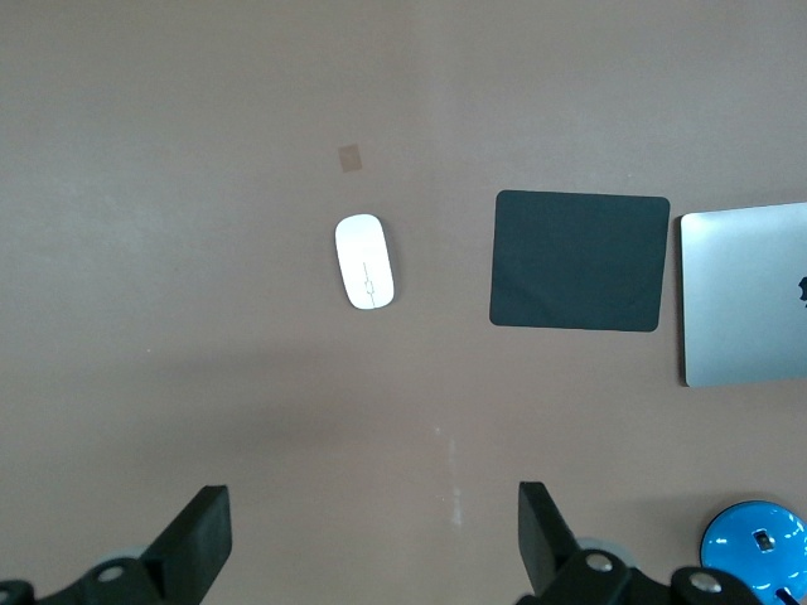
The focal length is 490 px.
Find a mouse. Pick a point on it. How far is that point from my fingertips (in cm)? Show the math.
Where the fingertips would meet: at (376, 492), depth ≈ 16.4 cm
Mouse: at (362, 252), depth ≈ 57.7 cm
Ahead = object depth - fingertip depth = 57.7 - 16.4 = 41.3 cm
Right of the fingertips ≈ -4.3 cm
Down from the fingertips ≈ -12.7 cm
Total distance = sqrt(ahead^2 + right^2 + down^2) = sqrt(41.3^2 + (-4.3)^2 + (-12.7)^2) = 43.4 cm
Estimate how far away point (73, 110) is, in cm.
57.7
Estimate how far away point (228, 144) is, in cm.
58.0
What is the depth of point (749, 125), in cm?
56.9
